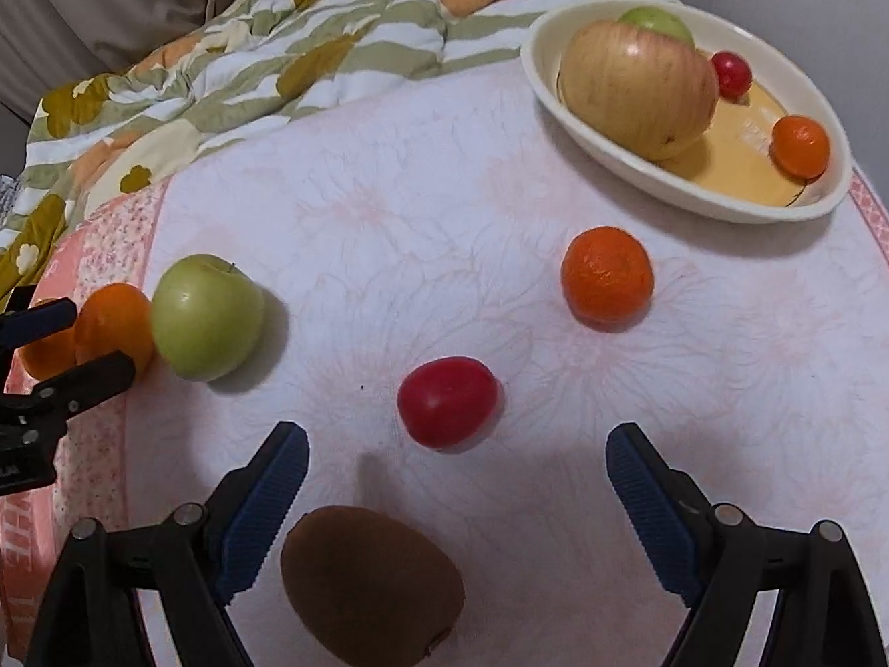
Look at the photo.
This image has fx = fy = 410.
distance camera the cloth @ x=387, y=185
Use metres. 0.198 m
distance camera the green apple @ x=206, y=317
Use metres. 0.137 m
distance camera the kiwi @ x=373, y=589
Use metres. 0.099 m
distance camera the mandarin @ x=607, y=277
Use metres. 0.134 m
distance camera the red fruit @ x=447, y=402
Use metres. 0.131 m
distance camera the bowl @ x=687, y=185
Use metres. 0.133 m
